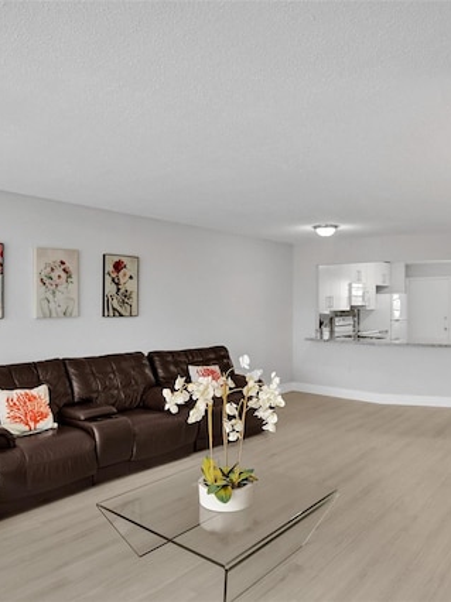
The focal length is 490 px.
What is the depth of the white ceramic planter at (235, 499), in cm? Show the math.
Edges: (198, 495), (252, 498)
Physical size: about 28.5 cm
Size in the image = sqrt((252 - 198)^2 + (498 - 495)^2) = 54 px
Distance = focal length * physical size / size in the image = 490 * 28.5 / 54 = 258.6 cm
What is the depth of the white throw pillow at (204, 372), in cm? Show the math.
Edges: (188, 373), (221, 373)
Physical size: about 35.6 cm
Size in the image = 221 - 188 = 33 px
Distance = focal length * physical size / size in the image = 490 * 35.6 / 33 = 528.6 cm
